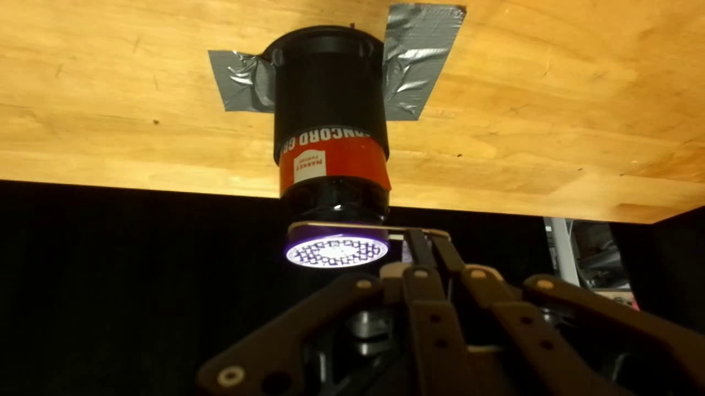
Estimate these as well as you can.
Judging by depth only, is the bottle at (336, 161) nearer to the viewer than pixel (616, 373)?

nope

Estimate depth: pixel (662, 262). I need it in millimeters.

~758 millimeters

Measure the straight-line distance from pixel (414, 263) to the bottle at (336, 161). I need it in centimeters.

~11 centimeters

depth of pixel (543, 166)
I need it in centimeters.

~49 centimeters

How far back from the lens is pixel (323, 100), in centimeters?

~25 centimeters

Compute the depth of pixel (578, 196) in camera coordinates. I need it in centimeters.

~59 centimeters

